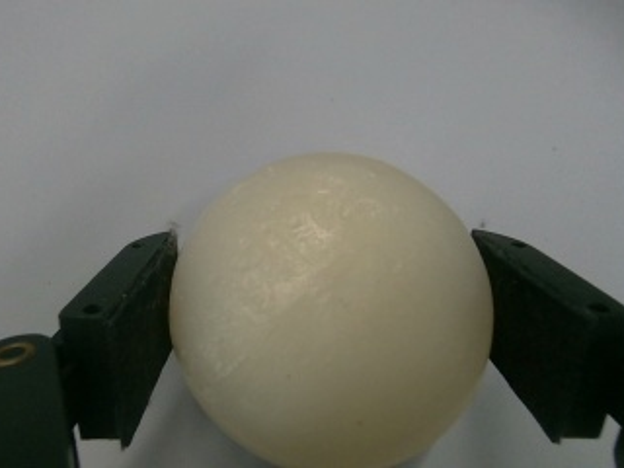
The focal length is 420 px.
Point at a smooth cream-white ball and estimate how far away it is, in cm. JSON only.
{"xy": [332, 297], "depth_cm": 7.0}
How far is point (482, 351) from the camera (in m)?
0.08
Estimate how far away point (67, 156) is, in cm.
13.4
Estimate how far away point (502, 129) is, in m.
0.14
